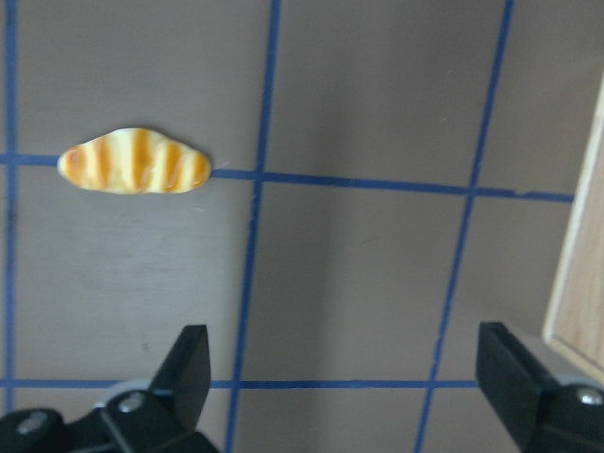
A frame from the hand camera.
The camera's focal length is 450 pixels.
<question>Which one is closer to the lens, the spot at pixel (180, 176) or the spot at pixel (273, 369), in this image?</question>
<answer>The spot at pixel (180, 176) is the nearer one.</answer>
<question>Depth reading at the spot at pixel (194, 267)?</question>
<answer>The depth is 48.1 centimetres.</answer>
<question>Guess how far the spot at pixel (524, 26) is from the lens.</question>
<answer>About 46.7 centimetres from the camera.</answer>
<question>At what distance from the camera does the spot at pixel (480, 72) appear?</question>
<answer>Looks like 47.2 centimetres.</answer>
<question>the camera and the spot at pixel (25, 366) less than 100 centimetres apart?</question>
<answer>Yes.</answer>
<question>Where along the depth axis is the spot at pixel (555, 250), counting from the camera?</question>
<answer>About 53.4 centimetres.</answer>
